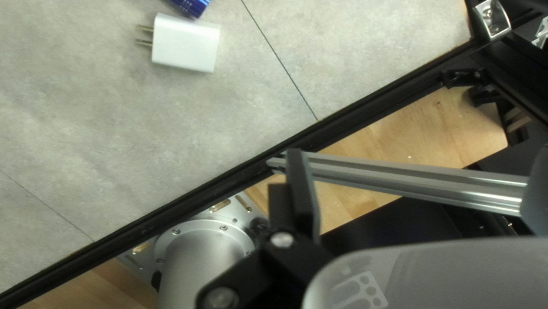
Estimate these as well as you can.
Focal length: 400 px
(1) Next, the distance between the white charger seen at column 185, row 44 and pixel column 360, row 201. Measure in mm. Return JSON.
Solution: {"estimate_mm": 269}
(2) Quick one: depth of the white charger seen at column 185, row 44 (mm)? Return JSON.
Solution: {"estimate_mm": 325}
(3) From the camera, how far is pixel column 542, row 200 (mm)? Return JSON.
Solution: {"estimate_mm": 144}
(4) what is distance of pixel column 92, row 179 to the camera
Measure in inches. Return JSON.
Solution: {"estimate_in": 17}
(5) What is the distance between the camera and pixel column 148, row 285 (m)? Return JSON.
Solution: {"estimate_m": 0.53}
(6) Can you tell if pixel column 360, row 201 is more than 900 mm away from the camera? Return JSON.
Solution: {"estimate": false}
